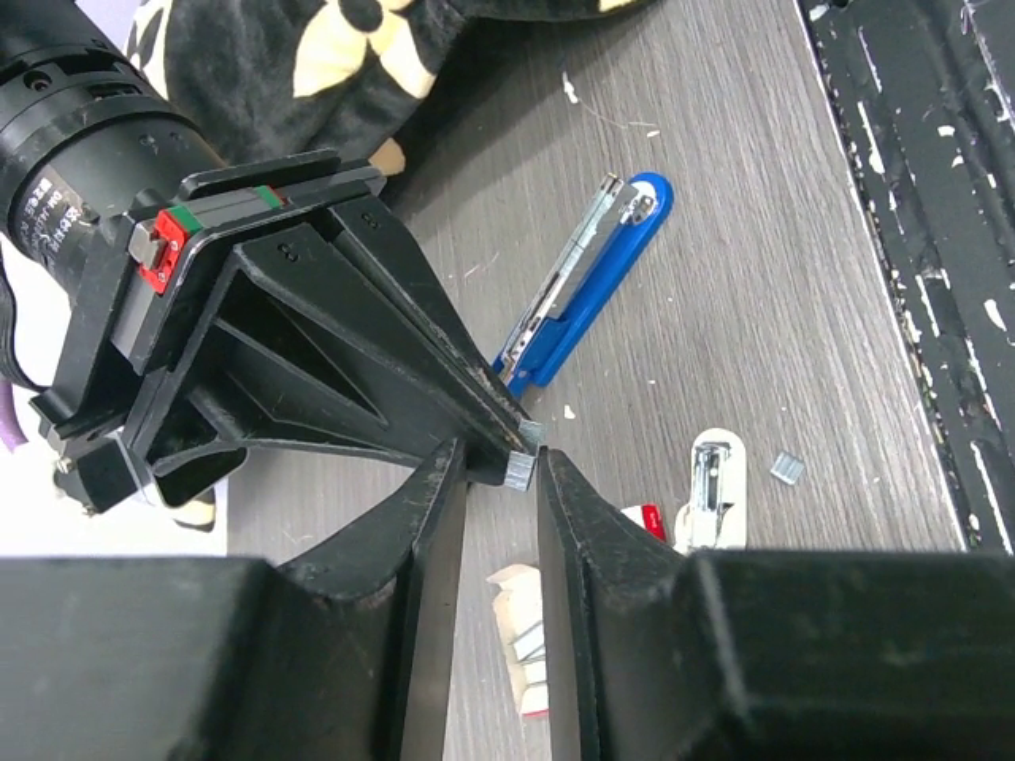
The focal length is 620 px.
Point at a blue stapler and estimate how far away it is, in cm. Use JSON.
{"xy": [625, 214], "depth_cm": 38.2}
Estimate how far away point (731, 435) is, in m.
0.322
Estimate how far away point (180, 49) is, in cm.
45.1
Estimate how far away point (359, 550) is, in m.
0.082
